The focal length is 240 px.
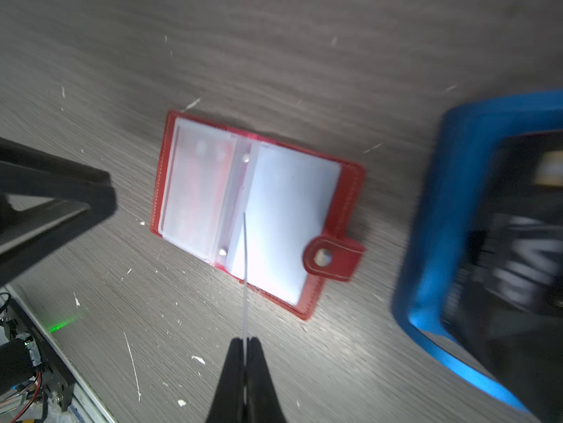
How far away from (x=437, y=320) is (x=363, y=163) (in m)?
0.09

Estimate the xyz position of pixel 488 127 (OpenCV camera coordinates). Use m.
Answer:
(0.086, -0.033, 0.113)

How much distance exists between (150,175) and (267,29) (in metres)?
0.15

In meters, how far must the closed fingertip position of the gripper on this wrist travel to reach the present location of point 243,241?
0.09

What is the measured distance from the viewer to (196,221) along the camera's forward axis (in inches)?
7.25

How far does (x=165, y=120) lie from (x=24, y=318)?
43.3 centimetres

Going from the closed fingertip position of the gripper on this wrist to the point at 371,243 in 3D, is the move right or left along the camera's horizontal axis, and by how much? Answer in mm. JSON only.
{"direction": "right", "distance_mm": 67}

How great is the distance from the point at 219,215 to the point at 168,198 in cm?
5.3

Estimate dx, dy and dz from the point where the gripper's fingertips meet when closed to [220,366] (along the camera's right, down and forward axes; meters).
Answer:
(-0.043, 0.080, 0.114)

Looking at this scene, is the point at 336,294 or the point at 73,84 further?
the point at 73,84

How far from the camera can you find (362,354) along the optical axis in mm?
162

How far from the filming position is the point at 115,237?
23.9 centimetres

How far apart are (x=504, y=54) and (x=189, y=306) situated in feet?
0.84

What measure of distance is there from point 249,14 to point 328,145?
0.330 feet

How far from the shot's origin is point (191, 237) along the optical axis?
0.609 feet

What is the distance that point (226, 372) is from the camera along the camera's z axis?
0.07 m

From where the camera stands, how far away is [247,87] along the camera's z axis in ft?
0.55

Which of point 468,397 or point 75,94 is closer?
point 468,397

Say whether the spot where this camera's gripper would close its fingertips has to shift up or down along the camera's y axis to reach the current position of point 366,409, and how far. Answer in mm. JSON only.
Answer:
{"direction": "down", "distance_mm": 72}

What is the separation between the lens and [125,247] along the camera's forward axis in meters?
0.23

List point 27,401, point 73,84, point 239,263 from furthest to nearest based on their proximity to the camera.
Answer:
point 27,401 → point 73,84 → point 239,263

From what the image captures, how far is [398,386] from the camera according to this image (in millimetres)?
157

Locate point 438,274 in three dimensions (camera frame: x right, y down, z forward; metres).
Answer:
(0.076, 0.029, 0.128)

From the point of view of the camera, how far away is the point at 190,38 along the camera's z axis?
0.581 ft

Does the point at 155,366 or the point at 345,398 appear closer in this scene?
the point at 345,398

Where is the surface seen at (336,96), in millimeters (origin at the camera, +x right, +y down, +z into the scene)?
(32, -65, 148)

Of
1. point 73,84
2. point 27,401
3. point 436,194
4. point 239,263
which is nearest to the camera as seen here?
point 436,194
